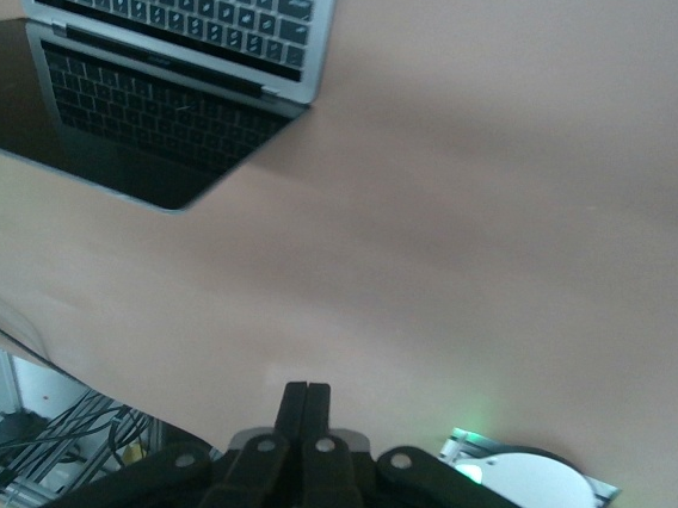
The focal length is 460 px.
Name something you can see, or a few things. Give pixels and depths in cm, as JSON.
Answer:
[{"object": "open laptop", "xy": [158, 63], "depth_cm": 41.2}]

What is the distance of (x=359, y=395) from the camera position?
57.7 centimetres

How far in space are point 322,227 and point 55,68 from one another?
26.6 cm

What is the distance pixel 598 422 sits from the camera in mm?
497

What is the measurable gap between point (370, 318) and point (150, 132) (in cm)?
30.1

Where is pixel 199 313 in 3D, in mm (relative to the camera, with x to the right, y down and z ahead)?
(-175, 74, 584)

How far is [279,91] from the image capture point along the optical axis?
404 millimetres

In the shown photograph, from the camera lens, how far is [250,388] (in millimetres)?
630

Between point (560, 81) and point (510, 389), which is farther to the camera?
point (510, 389)

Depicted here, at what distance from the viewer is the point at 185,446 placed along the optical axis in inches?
4.52

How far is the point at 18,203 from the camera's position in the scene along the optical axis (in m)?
0.580

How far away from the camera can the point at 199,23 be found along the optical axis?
393 millimetres

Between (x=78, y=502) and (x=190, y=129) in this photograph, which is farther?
(x=190, y=129)

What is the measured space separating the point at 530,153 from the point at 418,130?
0.311ft

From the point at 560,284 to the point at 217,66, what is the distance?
0.373m

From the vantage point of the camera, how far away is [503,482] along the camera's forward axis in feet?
1.704

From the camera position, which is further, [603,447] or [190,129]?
[603,447]

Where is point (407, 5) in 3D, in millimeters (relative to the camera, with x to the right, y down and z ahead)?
(53, -192, 350)
